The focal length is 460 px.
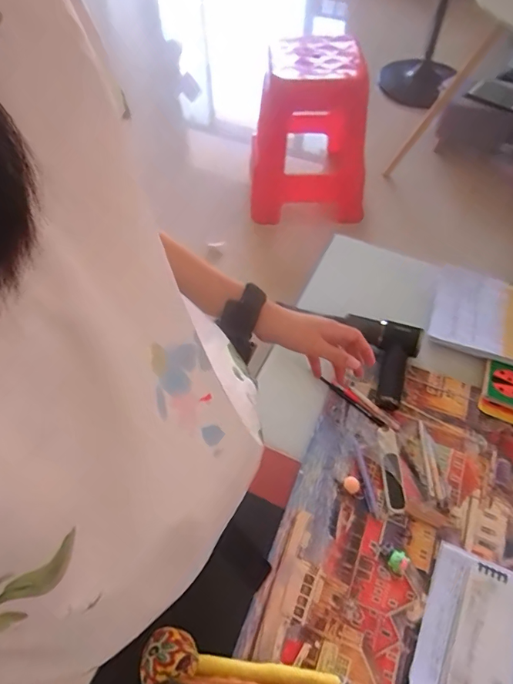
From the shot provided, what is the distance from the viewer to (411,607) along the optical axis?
0.714 meters

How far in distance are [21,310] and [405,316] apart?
101.3 cm

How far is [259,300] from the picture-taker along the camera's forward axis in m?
0.472

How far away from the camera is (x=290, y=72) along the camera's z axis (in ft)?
4.677

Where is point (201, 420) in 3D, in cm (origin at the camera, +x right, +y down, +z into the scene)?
(-3.1, 4.5, 26.1)

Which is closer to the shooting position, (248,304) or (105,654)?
(105,654)

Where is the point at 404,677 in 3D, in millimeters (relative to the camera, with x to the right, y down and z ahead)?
(213, 482, 665)

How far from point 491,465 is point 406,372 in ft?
0.734

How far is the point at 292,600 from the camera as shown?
2.375 ft

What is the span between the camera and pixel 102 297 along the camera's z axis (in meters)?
0.203

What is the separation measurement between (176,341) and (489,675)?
0.702 metres

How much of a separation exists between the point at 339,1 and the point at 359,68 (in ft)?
4.870

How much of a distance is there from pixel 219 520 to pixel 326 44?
143.7 cm

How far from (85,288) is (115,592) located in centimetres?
18.4

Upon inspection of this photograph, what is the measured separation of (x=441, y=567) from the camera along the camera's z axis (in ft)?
2.439

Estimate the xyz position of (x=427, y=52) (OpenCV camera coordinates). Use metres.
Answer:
(0.724, -1.222, 1.954)

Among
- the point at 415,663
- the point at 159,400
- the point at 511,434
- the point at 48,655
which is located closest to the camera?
the point at 159,400

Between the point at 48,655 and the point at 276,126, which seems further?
the point at 276,126

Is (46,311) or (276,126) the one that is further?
(276,126)

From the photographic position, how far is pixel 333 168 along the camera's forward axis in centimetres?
149.2

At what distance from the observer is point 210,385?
263mm

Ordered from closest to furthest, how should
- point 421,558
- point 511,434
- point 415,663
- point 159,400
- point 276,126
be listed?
1. point 159,400
2. point 415,663
3. point 421,558
4. point 511,434
5. point 276,126

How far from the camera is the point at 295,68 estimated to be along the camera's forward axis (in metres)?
1.416
